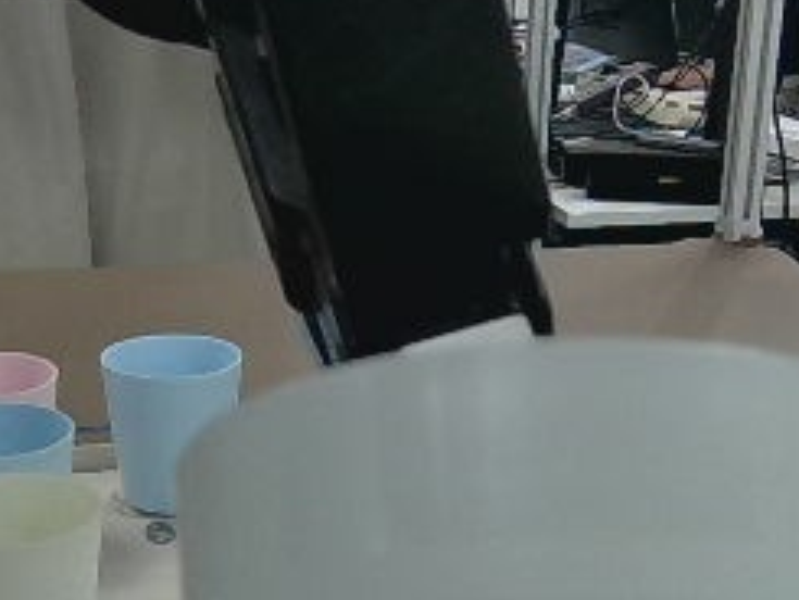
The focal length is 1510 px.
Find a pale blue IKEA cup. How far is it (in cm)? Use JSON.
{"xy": [171, 386], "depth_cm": 78.6}
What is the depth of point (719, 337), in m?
1.15
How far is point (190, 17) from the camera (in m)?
0.28
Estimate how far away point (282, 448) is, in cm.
16.7
